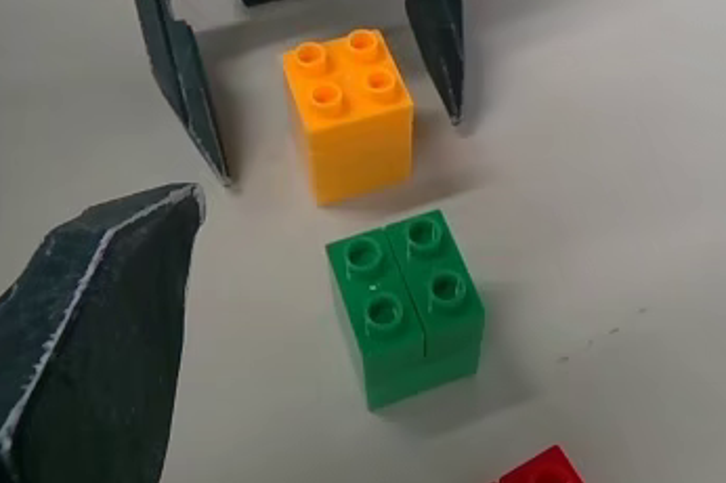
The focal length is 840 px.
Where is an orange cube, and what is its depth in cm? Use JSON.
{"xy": [345, 85], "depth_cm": 22.7}
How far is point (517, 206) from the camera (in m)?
0.252
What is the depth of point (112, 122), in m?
0.270
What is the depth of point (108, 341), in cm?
7.2
